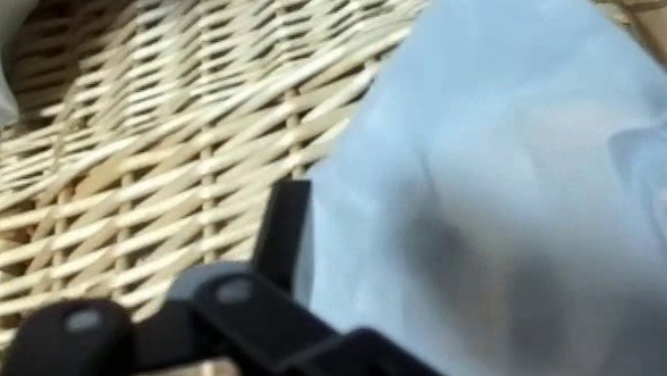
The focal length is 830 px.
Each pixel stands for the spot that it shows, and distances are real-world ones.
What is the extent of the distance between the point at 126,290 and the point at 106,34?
0.161m

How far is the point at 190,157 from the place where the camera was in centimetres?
39.0

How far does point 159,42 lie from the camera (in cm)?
43.9

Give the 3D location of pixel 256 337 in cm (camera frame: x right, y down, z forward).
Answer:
(-0.9, 1.9, 10.7)

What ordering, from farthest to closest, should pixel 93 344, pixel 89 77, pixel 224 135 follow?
pixel 89 77 → pixel 224 135 → pixel 93 344

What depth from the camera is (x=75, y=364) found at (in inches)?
4.02

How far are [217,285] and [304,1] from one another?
303mm

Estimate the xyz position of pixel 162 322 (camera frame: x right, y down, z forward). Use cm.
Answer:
(-2.4, 1.8, 11.9)

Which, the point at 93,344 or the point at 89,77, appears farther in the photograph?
the point at 89,77

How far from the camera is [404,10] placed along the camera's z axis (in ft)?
1.215

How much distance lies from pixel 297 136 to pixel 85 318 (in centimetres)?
25.9

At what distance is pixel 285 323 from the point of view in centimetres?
11.0

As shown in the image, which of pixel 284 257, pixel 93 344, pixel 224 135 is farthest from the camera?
pixel 224 135

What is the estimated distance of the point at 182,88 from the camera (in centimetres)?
41.5

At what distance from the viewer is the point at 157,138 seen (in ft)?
1.314

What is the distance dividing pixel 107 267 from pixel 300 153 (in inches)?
4.19

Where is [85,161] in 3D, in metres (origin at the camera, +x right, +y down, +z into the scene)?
(-0.121, -0.013, 0.414)

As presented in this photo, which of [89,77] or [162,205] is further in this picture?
[89,77]

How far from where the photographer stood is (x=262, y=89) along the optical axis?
38.3 centimetres

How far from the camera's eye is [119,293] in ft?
1.238

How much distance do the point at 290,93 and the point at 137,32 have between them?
0.121 metres

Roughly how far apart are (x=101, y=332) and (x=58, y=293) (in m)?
0.302

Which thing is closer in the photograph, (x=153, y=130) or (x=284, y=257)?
(x=284, y=257)
